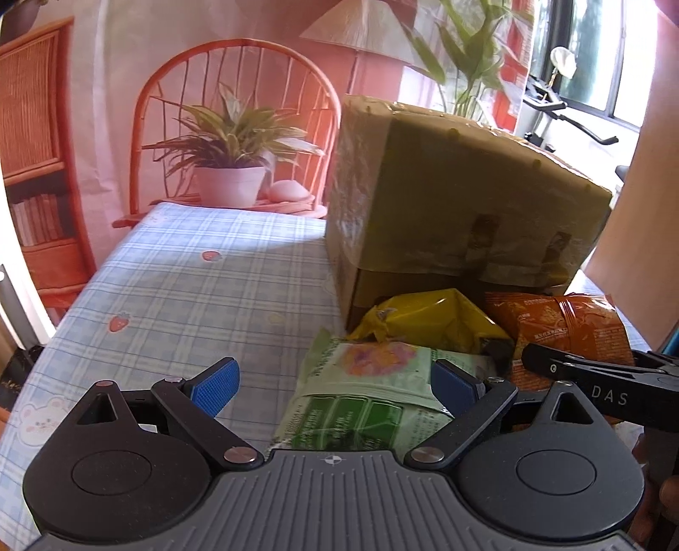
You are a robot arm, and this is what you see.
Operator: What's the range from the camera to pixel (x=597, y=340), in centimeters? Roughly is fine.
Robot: 16 cm
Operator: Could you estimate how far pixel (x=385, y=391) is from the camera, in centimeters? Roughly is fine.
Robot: 18 cm
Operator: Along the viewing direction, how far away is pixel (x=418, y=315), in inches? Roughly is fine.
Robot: 9 in
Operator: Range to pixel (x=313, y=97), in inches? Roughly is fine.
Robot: 20 in
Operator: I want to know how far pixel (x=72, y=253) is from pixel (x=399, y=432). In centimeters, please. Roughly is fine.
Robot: 69 cm
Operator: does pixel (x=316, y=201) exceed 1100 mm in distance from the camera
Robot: no
